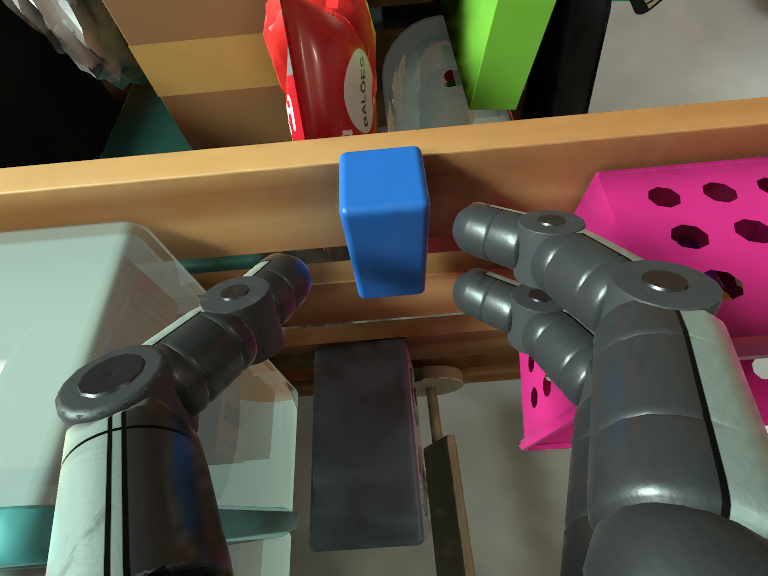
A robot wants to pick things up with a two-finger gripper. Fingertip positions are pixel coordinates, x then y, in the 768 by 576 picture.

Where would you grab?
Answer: [[322, 219], [448, 209]]

